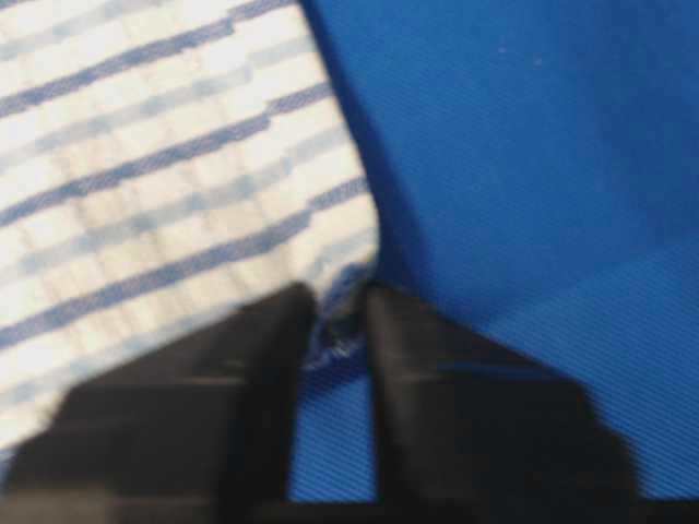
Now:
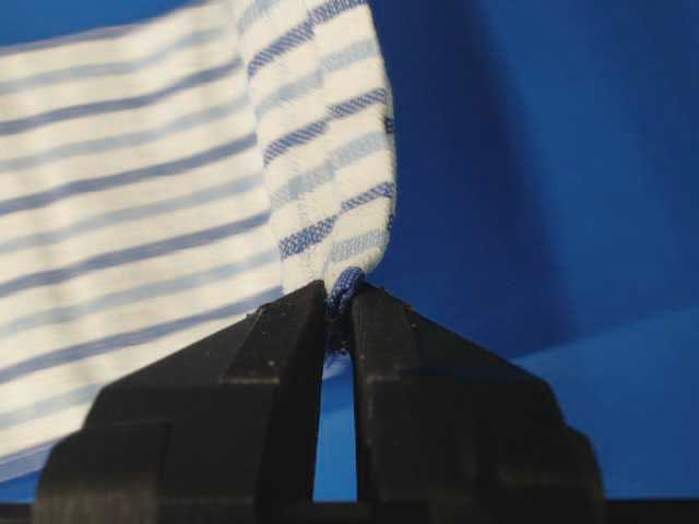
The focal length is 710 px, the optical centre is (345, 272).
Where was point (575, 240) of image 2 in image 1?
[430, 199]
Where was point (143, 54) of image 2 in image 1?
out of view
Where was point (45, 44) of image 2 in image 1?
out of view
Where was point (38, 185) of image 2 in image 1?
out of view
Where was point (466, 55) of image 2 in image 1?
out of view
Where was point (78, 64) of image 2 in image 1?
out of view
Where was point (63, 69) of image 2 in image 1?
out of view
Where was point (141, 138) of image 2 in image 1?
out of view
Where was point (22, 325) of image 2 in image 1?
out of view
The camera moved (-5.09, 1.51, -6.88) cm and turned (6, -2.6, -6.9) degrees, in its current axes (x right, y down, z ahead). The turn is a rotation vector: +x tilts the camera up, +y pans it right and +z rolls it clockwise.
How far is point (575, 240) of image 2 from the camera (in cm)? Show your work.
Match in image 1: (430, 199)
Lens distortion: small
With the camera's turn undone = (430, 199) rotated by (-6, 2.6, 6.9) degrees = (466, 286)
Disparity in x = 466 - 575 = -109 px
Pixels from centre = 466 - 345 = 121 px
Depth = (focal length · move right - pixels from centre · move ahead) / disparity = (710 · (-5.09) - 121 · (-6.88)) / (-109) = (-3613.9 - (-832.48)) / (-109) = -2781.42 / (-109) = 25.5 cm
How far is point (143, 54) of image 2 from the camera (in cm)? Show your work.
Match in image 1: out of view, so can't triangulate
Depth ≈ 25.9 cm
